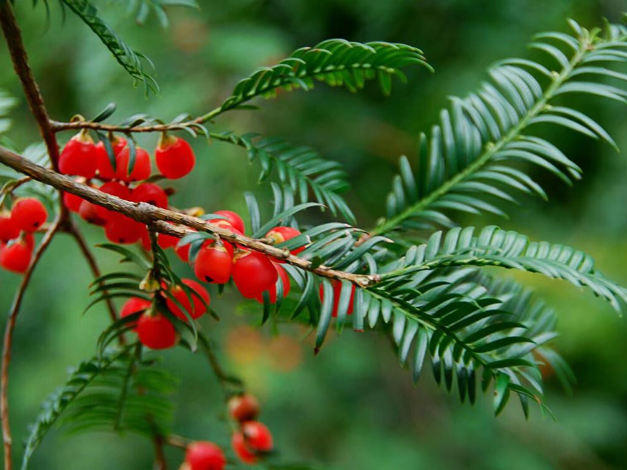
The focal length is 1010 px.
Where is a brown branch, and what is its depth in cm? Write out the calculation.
Position in the image: (121, 128)
Opposite edges: (52, 127), (202, 122)
Span in the image = sqrt((202 - 52)^2 + (127 - 122)^2) = 150 px
Real span: about 3.5 cm
Distance from the camera = focal length * real span / span in the image = 1010 * 3.5 / 150 = 23.6 cm
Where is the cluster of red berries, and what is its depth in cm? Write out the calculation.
Position in the image: (123, 180)
Opposite edges: (64, 195), (195, 163)
Span in the image = sqrt((195 - 64)^2 + (195 - 163)^2) = 135 px
Real span: about 3.3 cm
Distance from the camera = focal length * real span / span in the image = 1010 * 3.3 / 135 = 24.7 cm
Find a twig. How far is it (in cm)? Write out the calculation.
Position in the image: (94, 269)
Opposite edges: (72, 221), (124, 342)
Span in the image = sqrt((124 - 72)^2 + (342 - 221)^2) = 132 px
Real span: about 3.6 cm
Distance from the camera = focal length * real span / span in the image = 1010 * 3.6 / 132 = 27.5 cm
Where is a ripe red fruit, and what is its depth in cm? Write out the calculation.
Position in the image: (253, 273)
Opposite edges: (239, 251), (263, 290)
Span in the image = sqrt((263 - 239)^2 + (290 - 251)^2) = 46 px
Real span: about 1.0 cm
Distance from the camera = focal length * real span / span in the image = 1010 * 1.0 / 46 = 22.0 cm
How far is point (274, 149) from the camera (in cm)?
26.8
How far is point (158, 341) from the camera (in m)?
0.248
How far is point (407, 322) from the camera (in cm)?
22.4
